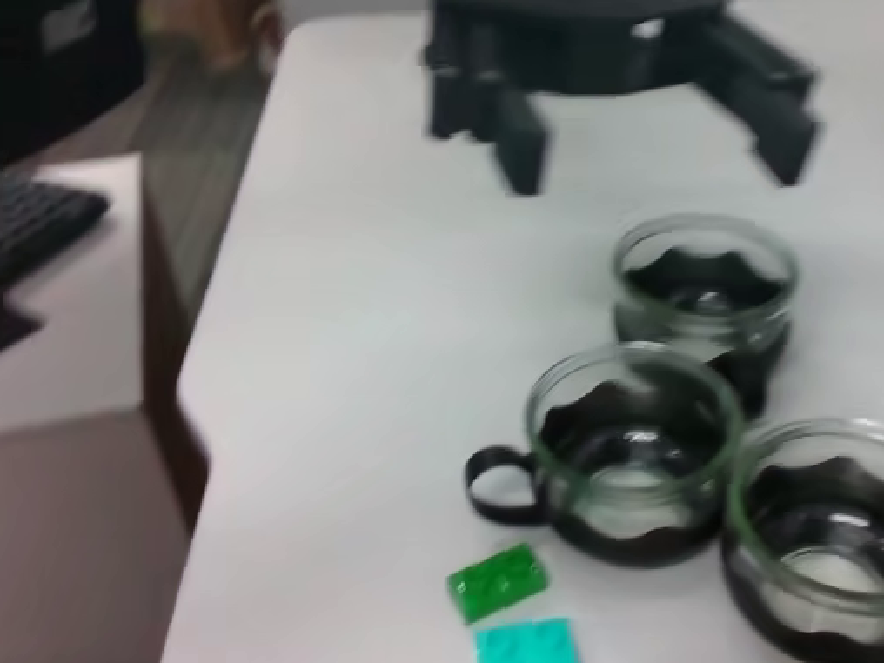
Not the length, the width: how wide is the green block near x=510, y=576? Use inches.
0.7

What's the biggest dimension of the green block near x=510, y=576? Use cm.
3.2

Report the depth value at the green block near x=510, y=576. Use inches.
14.3

